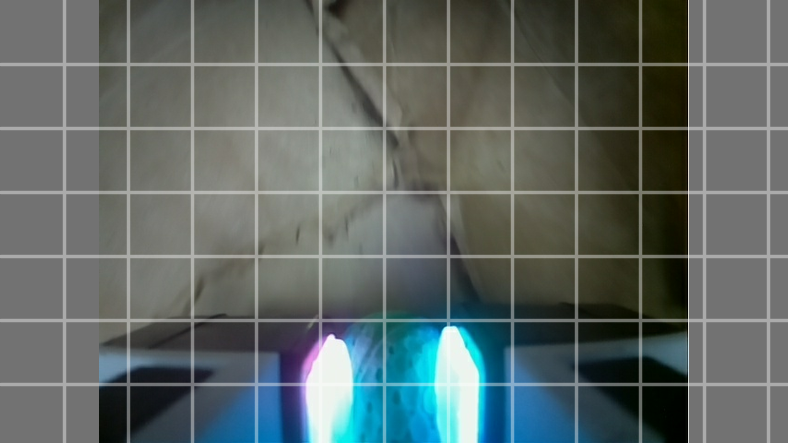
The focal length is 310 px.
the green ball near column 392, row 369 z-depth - 7.3 centimeters
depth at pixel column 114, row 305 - 7.6 centimeters
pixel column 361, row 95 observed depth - 8.0 centimeters
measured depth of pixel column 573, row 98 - 8.1 centimeters
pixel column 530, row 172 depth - 8.1 centimeters
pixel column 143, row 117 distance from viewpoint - 7.6 centimeters
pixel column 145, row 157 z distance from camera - 7.7 centimeters
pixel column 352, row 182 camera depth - 8.1 centimeters
